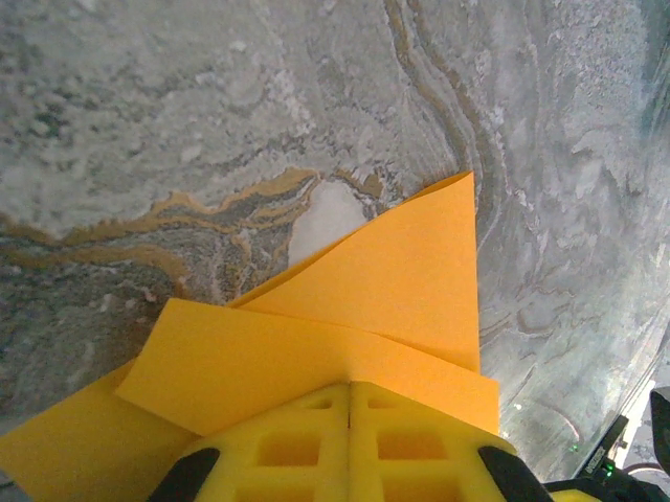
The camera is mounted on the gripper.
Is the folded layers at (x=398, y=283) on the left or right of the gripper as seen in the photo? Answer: right
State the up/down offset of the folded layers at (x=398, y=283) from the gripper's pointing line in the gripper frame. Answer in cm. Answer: up 2.7
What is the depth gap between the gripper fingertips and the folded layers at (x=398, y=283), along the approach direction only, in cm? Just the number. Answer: 0.9
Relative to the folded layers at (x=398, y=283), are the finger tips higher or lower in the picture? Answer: lower
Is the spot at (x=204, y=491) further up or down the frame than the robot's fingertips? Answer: down
